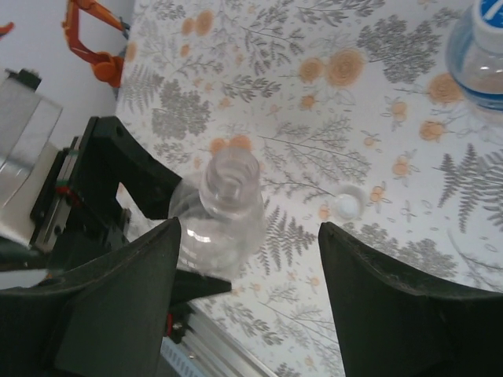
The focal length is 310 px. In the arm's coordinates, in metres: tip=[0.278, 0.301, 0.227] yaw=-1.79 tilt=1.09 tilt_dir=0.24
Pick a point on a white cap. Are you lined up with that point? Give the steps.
White cap: pixel (486, 23)
Spot straight below the gripper: (385, 215)
Error right in the image ≈ 0.092 m
Error up in the image ≈ 0.091 m
Image right, in the arm's axes = (cos(yaw), sin(yaw)) = (cos(-1.79), sin(-1.79)) = (-0.217, -0.976)
Image up, in the arm's axes = (-sin(yaw), cos(yaw)) = (0.976, -0.217)
Move = error right × image right + error up × image up = 0.092 × (-0.217, -0.976) + 0.091 × (0.976, -0.217) = (0.069, -0.110) m
New position = tip + move = (0.278, 0.301) + (0.069, -0.110) = (0.347, 0.191) m
Distance to move = √(0.069² + (-0.110)²) = 0.130 m
Lined up (within 0.02 m)? 0.130 ≥ 0.02, so no
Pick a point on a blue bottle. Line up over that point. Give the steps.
Blue bottle: pixel (474, 56)
Spot straight below the gripper: (385, 215)
Error right in the image ≈ 0.086 m
Error up in the image ≈ 0.090 m
Image right, in the arm's axes = (cos(yaw), sin(yaw)) = (cos(-1.79), sin(-1.79)) = (-0.217, -0.976)
Image up, in the arm's axes = (-sin(yaw), cos(yaw)) = (0.976, -0.217)
Move = error right × image right + error up × image up = 0.086 × (-0.217, -0.976) + 0.090 × (0.976, -0.217) = (0.069, -0.103) m
New position = tip + move = (0.278, 0.301) + (0.069, -0.103) = (0.347, 0.198) m
Distance to move = √(0.069² + (-0.103)²) = 0.124 m
Lined up already (within 0.02 m)? 0.124 ≥ 0.02, so no
